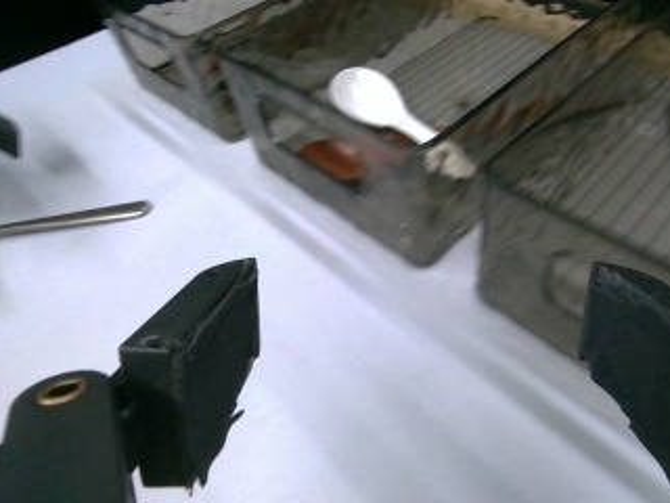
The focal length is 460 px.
Give a pixel on the white spoon, and its distance along the optical axis in inches. If it isn't there, say 'null'. (375,99), 12.2 inches
am i right that the spot at (86,162) is further from camera than the spot at (459,460) Yes.
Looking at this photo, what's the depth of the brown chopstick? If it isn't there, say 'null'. null
Does the spot at (643,216) fall at a range of less than 6 inches from the camera? No.
